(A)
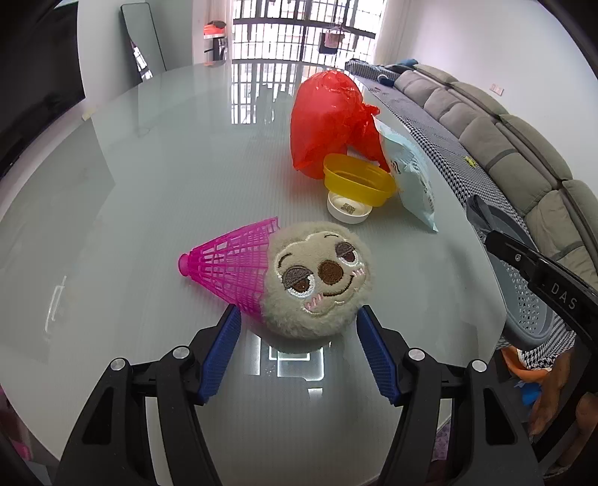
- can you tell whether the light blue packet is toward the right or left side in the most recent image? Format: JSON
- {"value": "right"}
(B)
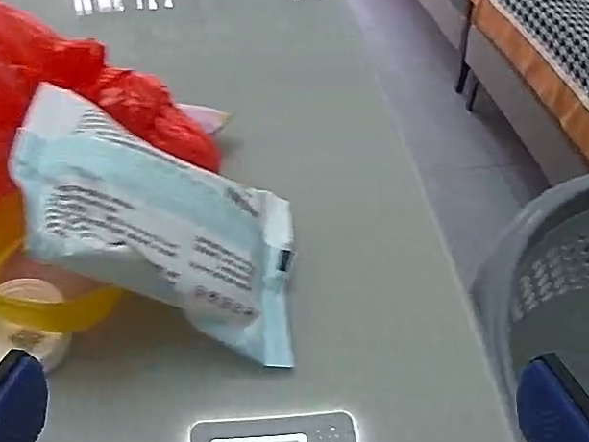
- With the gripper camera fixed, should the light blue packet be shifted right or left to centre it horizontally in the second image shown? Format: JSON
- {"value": "right"}
